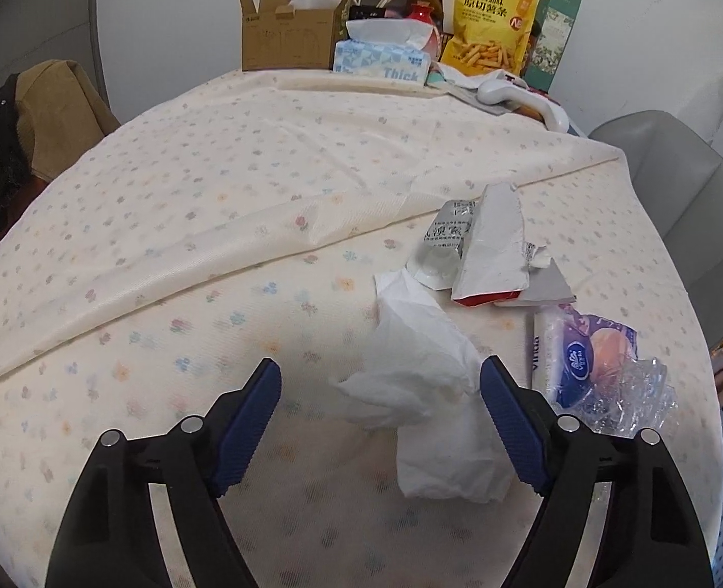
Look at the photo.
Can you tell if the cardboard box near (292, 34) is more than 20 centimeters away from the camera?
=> Yes.
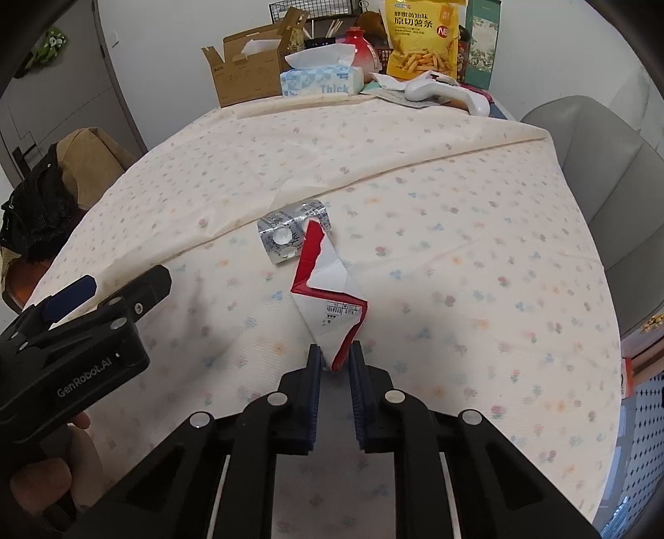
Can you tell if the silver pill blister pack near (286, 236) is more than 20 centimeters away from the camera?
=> No.
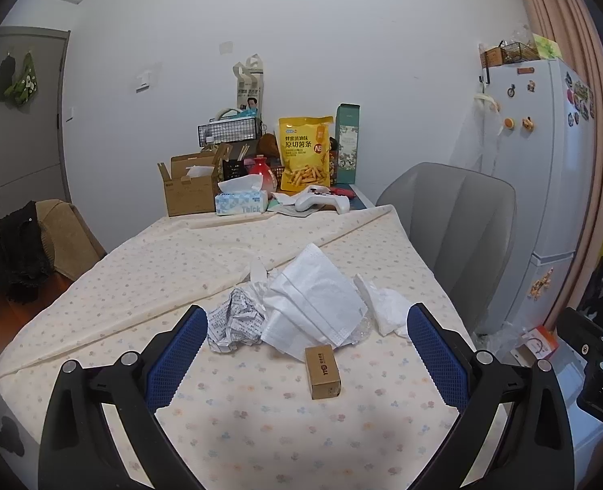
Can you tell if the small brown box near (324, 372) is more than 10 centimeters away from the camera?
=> Yes.
